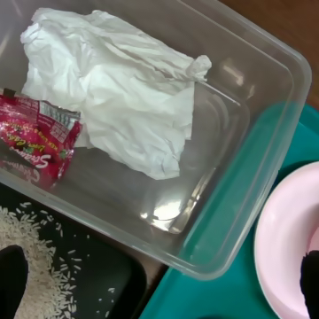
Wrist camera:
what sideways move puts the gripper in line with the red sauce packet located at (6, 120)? Left by 5.6 inches
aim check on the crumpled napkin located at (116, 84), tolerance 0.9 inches No
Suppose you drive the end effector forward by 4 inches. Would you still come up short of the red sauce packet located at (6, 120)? Yes
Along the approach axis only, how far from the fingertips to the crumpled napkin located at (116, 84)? 8.1 inches
